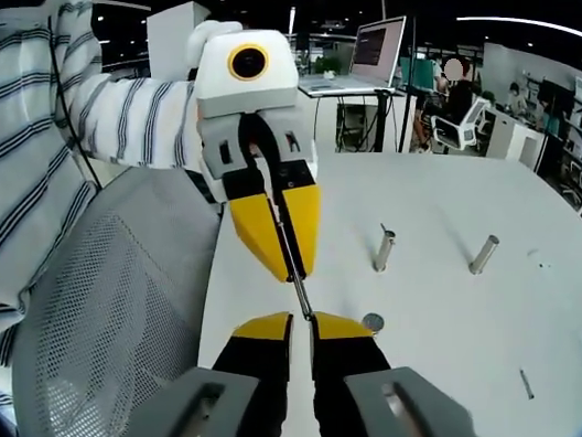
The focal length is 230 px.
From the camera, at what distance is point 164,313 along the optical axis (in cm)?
24.0

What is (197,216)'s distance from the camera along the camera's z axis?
358 millimetres

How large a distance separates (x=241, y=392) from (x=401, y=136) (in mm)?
2115

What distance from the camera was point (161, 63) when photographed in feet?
9.607

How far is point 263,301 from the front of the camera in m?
0.269

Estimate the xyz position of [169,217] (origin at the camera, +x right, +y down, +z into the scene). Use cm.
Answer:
(-17.5, 0.0, 30.5)

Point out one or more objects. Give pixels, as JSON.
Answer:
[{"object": "thin silver cotter pin", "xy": [302, 294]}, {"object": "mesh chair", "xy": [110, 317]}]

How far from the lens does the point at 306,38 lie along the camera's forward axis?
3860 millimetres

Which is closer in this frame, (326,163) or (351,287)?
(351,287)

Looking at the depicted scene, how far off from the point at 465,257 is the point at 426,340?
0.172 metres

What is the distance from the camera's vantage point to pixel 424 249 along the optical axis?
0.320m

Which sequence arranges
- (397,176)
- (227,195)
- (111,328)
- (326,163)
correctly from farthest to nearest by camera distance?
1. (326,163)
2. (397,176)
3. (111,328)
4. (227,195)

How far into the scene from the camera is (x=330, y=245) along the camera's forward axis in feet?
1.121

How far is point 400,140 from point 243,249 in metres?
1.935

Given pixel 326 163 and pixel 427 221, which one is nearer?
pixel 427 221

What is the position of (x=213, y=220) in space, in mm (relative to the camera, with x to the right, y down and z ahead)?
(-133, 3, 387)

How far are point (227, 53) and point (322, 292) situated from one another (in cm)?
26.5

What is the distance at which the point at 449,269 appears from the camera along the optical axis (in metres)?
0.283
